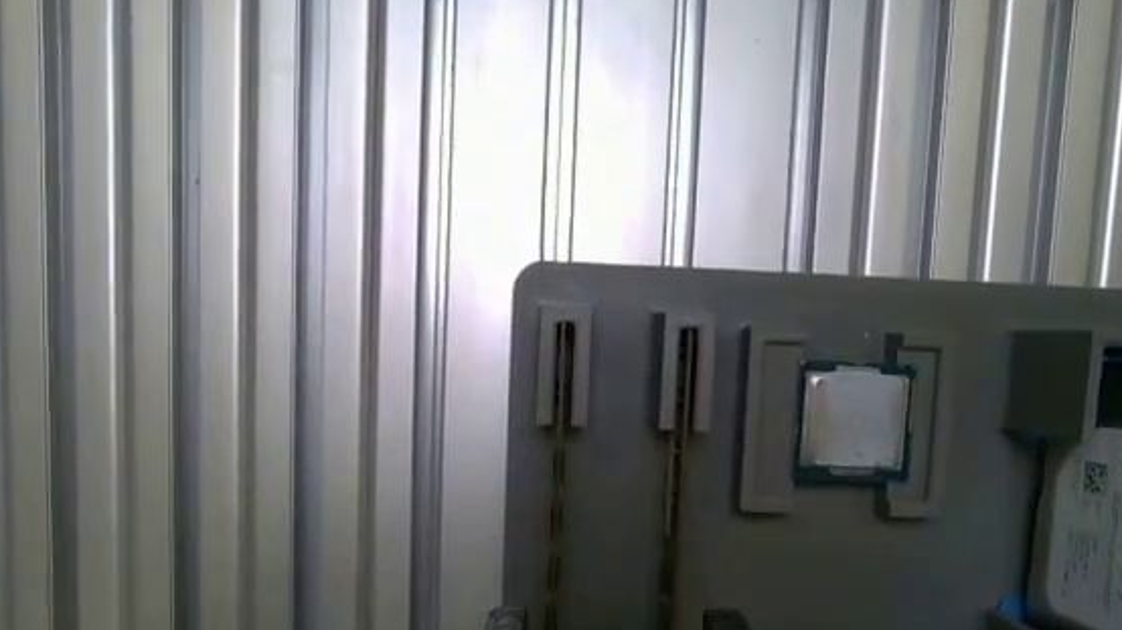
| breadth of the small square processor near <851, 402> | 3.3 cm |
| the small square processor near <851, 402> depth from viewpoint | 24.1 cm |
